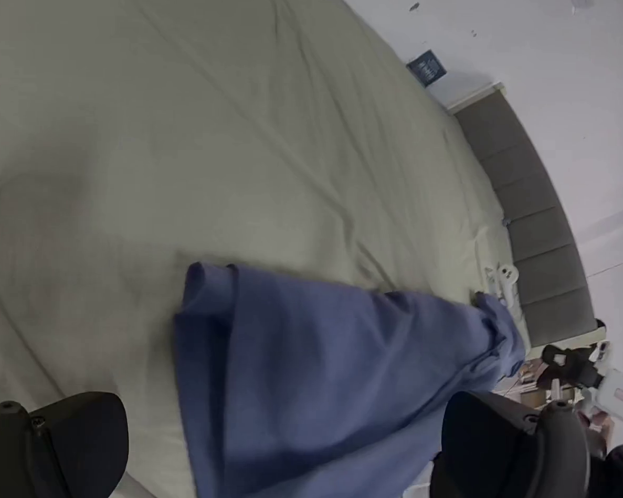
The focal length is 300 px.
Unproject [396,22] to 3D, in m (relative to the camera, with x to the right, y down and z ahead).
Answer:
(0.344, -0.867, 0.906)

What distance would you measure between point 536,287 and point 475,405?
118.3cm

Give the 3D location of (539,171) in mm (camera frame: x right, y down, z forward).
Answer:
(951, -318, 988)

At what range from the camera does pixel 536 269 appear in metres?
0.939

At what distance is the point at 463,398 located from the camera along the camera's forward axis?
7.4 cm

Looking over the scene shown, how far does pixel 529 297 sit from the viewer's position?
36.74 inches

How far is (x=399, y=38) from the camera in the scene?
0.976 m

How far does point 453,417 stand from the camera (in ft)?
0.250

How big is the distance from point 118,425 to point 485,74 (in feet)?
5.452

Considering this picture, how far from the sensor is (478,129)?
1207mm

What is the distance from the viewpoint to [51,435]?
1.51 inches

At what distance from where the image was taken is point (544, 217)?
0.953m

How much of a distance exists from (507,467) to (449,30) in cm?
139.0

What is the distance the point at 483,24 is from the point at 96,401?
1488mm

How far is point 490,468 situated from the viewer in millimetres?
54

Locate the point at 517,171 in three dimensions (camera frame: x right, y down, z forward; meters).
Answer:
(0.880, -0.328, 1.057)
